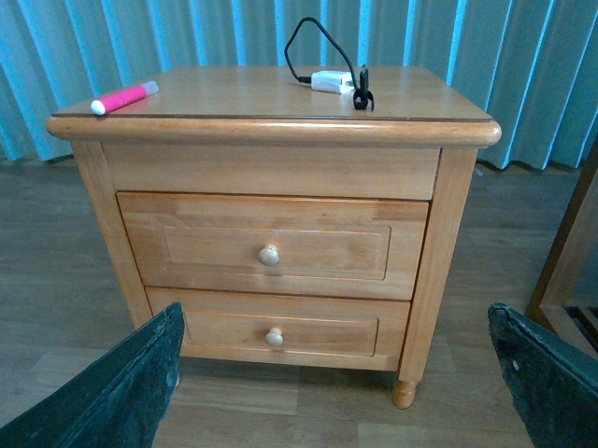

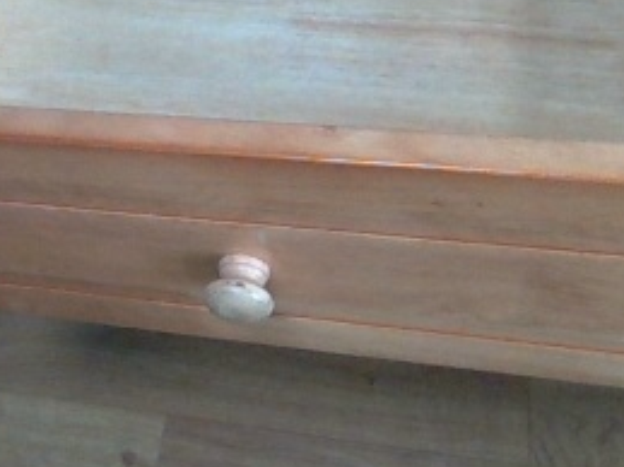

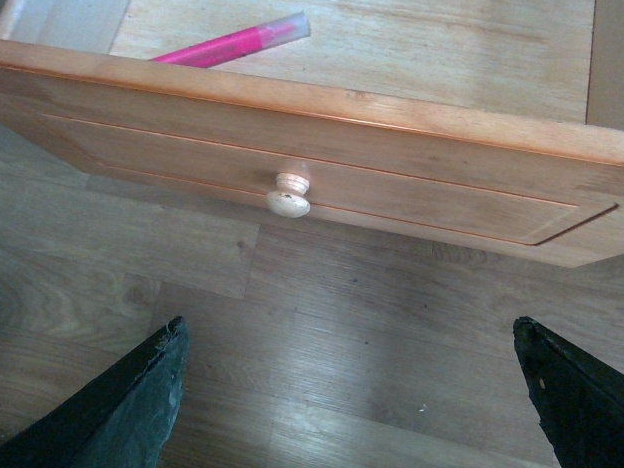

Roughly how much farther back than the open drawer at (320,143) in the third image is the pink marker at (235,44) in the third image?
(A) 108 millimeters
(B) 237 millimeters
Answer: (A)
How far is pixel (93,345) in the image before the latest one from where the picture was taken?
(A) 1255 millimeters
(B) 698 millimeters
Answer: (B)
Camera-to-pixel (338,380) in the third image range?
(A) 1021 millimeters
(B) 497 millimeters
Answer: (B)
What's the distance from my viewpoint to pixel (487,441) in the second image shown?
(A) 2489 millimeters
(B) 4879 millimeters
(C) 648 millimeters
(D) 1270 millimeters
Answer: (C)
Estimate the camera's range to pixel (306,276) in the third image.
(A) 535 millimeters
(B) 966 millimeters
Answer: (A)
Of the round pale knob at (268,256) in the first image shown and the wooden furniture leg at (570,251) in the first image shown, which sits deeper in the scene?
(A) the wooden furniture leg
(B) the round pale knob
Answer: (A)
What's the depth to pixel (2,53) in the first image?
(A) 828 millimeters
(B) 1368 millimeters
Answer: (B)
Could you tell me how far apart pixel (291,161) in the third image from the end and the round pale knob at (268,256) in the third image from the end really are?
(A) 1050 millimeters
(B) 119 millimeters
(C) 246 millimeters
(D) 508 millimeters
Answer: (B)
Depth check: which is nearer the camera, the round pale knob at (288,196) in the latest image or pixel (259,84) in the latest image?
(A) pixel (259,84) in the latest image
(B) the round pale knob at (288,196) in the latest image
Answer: (A)
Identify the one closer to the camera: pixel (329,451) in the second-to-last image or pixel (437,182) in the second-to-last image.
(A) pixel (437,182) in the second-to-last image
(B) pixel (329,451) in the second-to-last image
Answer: (A)
